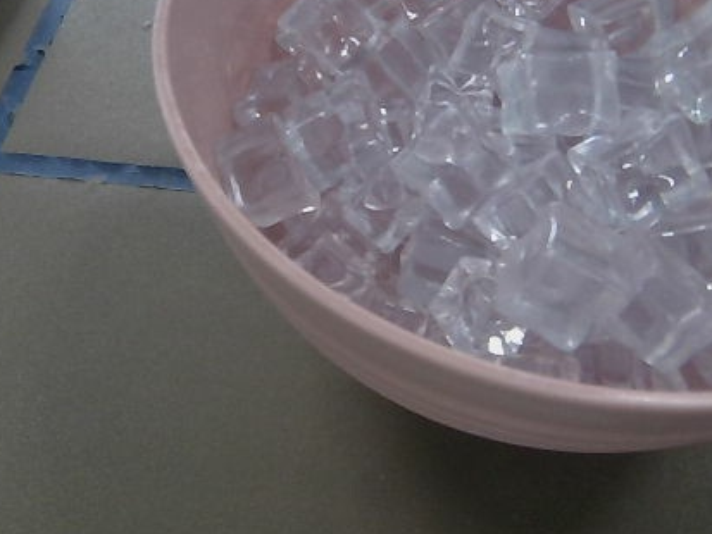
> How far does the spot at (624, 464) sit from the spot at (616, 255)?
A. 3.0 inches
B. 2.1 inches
A
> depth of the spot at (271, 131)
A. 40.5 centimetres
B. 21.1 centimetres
B
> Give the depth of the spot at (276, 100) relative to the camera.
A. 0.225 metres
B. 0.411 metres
A
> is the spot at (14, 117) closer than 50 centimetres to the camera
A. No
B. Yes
B
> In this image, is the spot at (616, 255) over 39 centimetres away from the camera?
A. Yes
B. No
B
